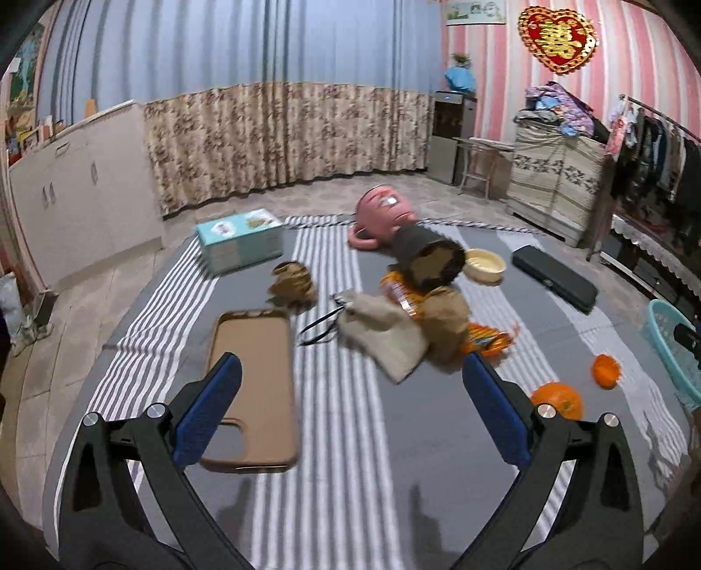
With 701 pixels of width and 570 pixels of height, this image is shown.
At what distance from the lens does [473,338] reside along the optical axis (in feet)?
0.765

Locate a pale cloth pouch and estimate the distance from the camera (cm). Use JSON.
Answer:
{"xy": [381, 337], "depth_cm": 22.8}

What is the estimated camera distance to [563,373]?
0.644 feet

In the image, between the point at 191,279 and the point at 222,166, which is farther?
the point at 222,166

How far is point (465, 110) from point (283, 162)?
190.1cm

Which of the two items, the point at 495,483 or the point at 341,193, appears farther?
the point at 341,193

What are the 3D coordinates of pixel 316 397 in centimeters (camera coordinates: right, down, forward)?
(-2.5, 9.0, 19.1)

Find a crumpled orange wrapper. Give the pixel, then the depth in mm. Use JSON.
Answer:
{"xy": [486, 340], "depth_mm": 224}

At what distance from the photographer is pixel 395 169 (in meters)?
2.799

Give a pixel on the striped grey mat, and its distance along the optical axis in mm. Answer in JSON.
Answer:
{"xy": [386, 438], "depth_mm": 163}

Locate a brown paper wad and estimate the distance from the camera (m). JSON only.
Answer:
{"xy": [446, 324], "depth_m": 0.208}

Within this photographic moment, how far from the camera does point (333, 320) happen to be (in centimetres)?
25.2

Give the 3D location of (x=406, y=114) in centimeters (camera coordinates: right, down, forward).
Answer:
(60.2, -175.1, 246.2)

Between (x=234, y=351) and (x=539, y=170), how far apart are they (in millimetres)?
2312

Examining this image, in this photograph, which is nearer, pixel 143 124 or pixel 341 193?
pixel 143 124

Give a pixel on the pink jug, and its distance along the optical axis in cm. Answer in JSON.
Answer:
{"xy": [383, 210], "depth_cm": 36.0}

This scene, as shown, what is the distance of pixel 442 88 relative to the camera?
238.1 centimetres

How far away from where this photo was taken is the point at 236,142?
6.033 feet

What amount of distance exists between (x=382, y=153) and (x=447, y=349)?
2.799 m

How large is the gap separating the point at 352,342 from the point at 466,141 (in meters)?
2.698

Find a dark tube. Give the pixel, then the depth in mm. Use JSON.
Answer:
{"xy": [432, 259], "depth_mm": 292}

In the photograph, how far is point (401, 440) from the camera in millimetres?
161

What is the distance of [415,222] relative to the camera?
0.362m
